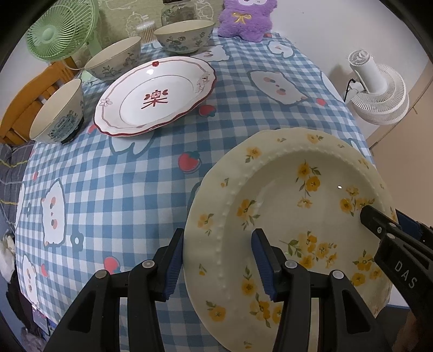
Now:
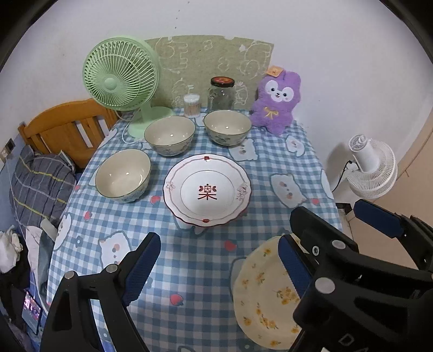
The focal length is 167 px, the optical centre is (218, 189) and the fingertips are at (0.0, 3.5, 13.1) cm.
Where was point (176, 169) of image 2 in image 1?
[116, 84]
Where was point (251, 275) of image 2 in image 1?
[219, 203]
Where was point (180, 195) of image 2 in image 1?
[119, 110]
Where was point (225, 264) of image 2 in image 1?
[179, 194]
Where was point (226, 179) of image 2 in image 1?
[182, 79]
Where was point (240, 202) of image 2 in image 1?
[198, 94]
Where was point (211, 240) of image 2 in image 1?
[156, 158]
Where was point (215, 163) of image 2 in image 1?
[166, 66]
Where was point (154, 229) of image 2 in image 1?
[87, 163]
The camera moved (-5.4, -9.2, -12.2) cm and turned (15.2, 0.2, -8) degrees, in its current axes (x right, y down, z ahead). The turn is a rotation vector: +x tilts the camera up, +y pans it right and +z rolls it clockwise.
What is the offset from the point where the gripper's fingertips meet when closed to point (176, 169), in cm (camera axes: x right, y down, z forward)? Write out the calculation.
In image 1: (116, 84)
Lens distortion: too large to triangulate
Depth by eye ≈ 35.5 cm
Right of the camera ≈ -9.1 cm
Down from the camera ≈ -4.3 cm
From the fingertips = (right, down, depth) − fingertips = (-9.1, -4.3, 35.5) − (0.0, 3.5, 13.1) = (-9.1, -7.8, 22.4) cm
Between the fingers? no
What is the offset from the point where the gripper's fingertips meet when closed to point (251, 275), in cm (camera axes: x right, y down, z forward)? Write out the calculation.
In image 1: (219, 203)
Lens distortion: too large to triangulate
Depth by eye ≈ 22.7 cm
Right of the camera ≈ 5.1 cm
Down from the camera ≈ 13.2 cm
From the fingertips = (right, down, depth) − fingertips = (5.1, 13.2, 22.7) − (0.0, 3.5, 13.1) = (5.1, 9.7, 9.6) cm
Between the fingers? no
